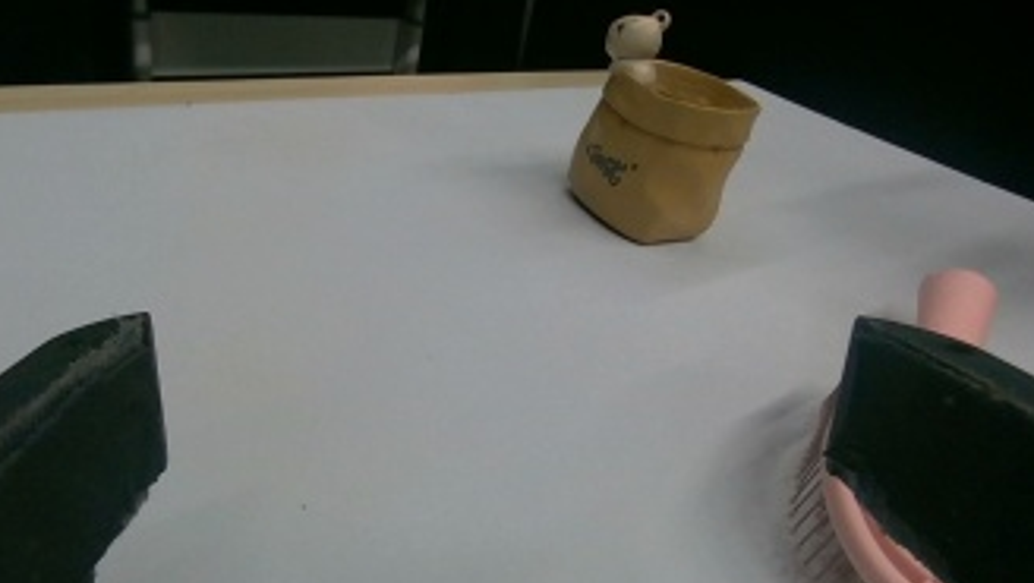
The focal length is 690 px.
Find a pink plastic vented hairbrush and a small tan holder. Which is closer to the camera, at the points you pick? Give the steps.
Pink plastic vented hairbrush: pixel (877, 581), depth ≈ 17.5 cm
Small tan holder: pixel (663, 133), depth ≈ 33.2 cm
Compare the depths: 17.5 < 33.2
Answer: pink plastic vented hairbrush
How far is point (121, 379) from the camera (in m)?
0.073
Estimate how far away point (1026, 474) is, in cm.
6.7
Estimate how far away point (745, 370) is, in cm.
28.6
